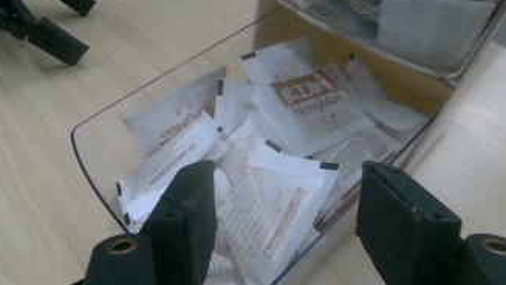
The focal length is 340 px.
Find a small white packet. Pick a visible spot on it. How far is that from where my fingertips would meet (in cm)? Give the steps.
Where the fingertips would meet: pixel (282, 182), depth ≈ 11.2 cm
Small white packet: pixel (153, 124), depth ≈ 19.0 cm
Forward = object depth - fingertip depth = 19.0 - 11.2 = 7.8 cm
Right of the fingertips ≈ -6.7 cm
Down from the fingertips ≈ -2.8 cm
Straight-line distance = √(forward² + right² + down²) = √(7.8² + (-6.7)² + (-2.8)²) = 10.7 cm
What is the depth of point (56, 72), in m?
0.28
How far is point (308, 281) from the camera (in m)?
0.19
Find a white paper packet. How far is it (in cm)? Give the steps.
Pixel: (266, 216)
Opposite edges: (233, 188), (305, 234)
Size in pixels = √((305 - 233)² + (234 - 188)²) = 85 px
Real size ≈ 3.7 cm
Depth = focal length · real size / size in pixels = 340 · 3.7 / 85 = 14.8 cm
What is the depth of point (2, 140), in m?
0.23
